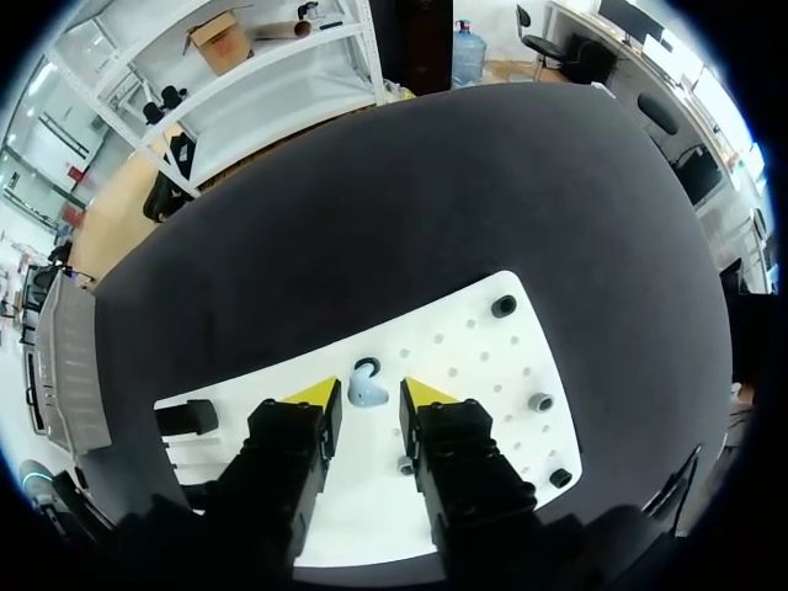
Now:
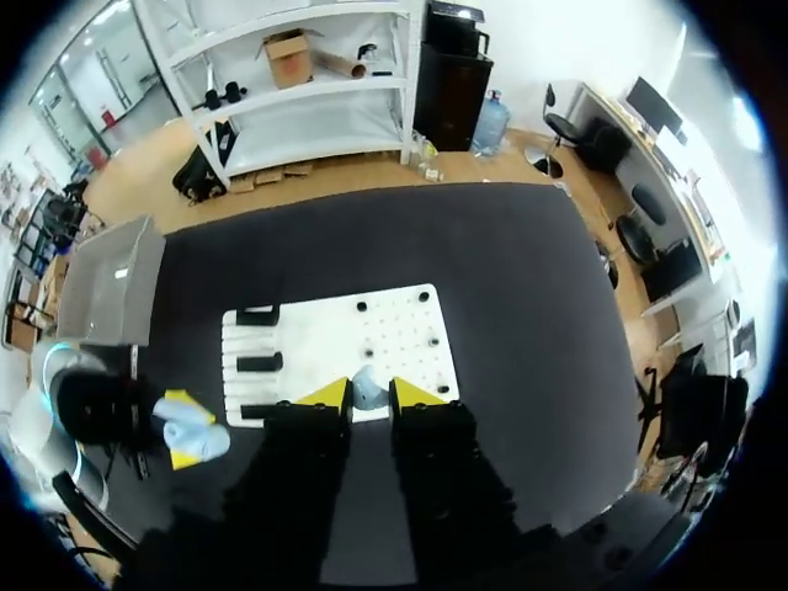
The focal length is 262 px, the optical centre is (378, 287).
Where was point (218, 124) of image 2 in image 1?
[174, 139]
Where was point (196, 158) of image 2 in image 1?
[160, 180]
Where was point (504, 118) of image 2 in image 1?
[480, 47]
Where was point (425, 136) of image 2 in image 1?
[399, 83]
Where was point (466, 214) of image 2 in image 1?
[510, 125]
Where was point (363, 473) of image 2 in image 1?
out of view
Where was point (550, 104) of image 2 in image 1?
[525, 24]
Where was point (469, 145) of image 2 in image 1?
[450, 84]
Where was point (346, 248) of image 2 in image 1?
[308, 229]
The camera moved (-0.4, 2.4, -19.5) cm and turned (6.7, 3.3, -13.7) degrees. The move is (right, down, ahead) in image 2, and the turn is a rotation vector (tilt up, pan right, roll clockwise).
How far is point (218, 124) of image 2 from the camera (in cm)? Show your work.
Match in image 1: (174, 139)
Lens distortion: too large to triangulate
Depth by eye ~ 137.0 cm
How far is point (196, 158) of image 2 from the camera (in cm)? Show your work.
Match in image 1: (160, 180)
Lens distortion: too large to triangulate
Depth by eye ~ 131.7 cm
